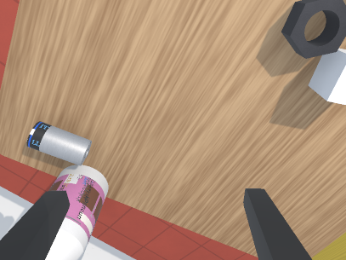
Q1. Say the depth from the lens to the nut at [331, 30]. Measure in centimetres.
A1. 18.8 centimeters, roughly.

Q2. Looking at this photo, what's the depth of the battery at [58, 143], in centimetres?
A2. Its depth is about 23.5 centimeters.

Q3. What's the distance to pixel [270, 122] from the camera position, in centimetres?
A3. Somewhere near 24.0 centimeters.

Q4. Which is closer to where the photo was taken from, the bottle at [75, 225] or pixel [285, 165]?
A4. The bottle at [75, 225] sits closer.

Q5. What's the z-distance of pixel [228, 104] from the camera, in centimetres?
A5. The camera is 23.3 centimeters from pixel [228, 104].

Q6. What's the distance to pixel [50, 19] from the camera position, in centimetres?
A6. Pixel [50, 19] sits about 20.5 centimeters away.

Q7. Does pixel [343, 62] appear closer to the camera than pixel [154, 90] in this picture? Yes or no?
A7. yes

